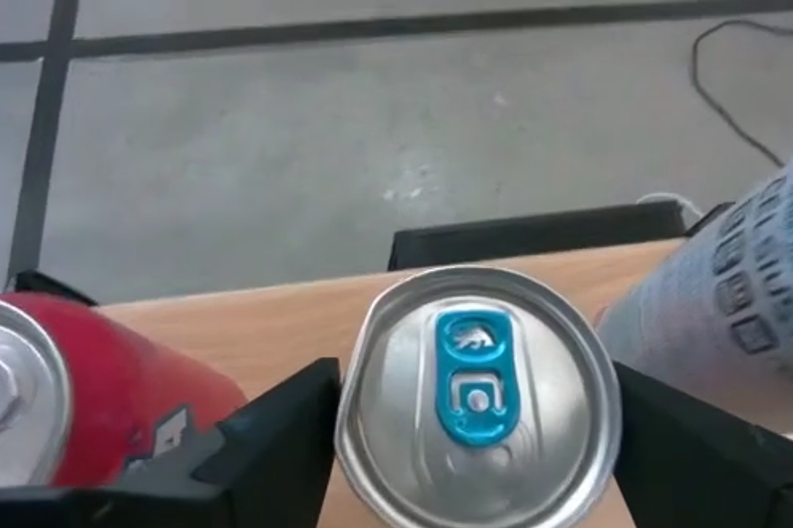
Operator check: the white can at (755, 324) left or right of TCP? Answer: right
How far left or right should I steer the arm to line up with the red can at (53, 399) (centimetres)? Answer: left by 8.4
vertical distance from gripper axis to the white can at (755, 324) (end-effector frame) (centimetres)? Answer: up by 1.5
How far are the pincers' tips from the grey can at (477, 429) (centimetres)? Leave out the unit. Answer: 2.0
